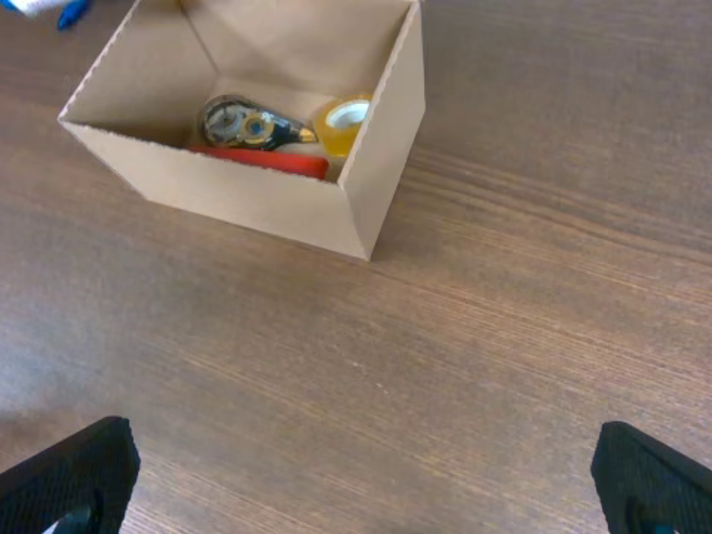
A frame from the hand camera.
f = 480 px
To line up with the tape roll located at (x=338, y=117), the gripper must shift left.
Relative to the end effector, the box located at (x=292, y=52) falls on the left.
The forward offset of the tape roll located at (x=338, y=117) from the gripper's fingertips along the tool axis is 12.0in.
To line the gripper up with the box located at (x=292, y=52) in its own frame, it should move 2.3in left and 2.6in up.
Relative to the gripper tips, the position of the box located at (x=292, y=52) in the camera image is higher.
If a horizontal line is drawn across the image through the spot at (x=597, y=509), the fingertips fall above it.
